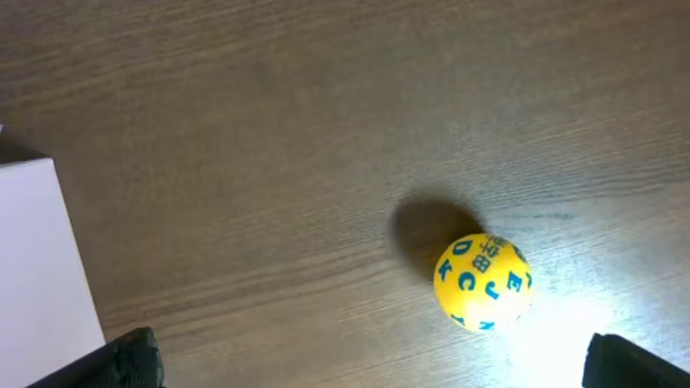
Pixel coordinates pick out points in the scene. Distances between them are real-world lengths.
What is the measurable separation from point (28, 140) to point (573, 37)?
37.2cm

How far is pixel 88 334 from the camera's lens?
31.3cm

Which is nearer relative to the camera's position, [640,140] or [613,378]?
[613,378]

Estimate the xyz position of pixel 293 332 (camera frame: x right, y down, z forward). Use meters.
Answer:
(-0.038, 0.103, 0.342)

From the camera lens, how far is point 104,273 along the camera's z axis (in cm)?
32.5

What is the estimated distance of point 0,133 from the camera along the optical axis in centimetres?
30.2

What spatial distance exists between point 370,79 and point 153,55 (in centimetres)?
14.0

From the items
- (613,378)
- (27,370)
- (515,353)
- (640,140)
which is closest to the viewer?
(613,378)

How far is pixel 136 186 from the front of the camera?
314mm

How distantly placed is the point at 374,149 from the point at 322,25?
0.09 meters

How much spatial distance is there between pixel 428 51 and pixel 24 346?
29.2 centimetres

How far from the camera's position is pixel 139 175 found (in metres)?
0.31

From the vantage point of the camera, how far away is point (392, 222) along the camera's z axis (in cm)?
32.9

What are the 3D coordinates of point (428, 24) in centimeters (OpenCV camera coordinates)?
(5.7, -11.5, 30.2)

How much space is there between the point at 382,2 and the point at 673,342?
0.37m

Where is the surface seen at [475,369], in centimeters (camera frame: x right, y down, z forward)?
(10.5, 14.0, 35.8)

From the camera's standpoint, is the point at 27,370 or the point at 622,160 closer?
the point at 27,370

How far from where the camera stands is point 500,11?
0.30 metres

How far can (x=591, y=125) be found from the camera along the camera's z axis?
0.32 meters

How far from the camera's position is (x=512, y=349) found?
0.36 metres

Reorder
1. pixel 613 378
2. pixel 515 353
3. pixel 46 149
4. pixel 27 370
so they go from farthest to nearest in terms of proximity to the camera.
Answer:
pixel 515 353, pixel 46 149, pixel 27 370, pixel 613 378

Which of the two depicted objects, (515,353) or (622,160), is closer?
(622,160)

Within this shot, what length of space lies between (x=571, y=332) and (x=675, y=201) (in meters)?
0.13
